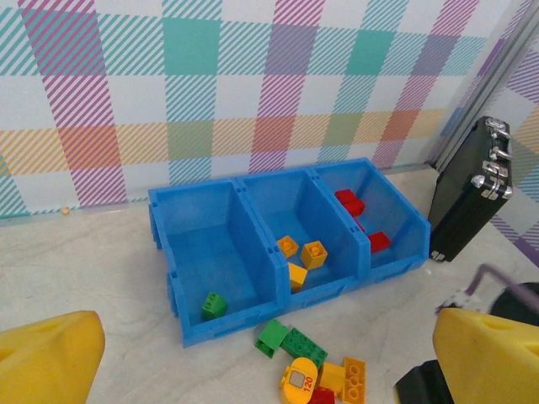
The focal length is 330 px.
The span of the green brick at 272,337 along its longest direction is 0.047 metres.
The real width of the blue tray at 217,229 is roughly 0.245 metres.
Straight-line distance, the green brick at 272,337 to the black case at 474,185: 0.417 metres.
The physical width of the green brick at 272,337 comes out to 0.030 metres.
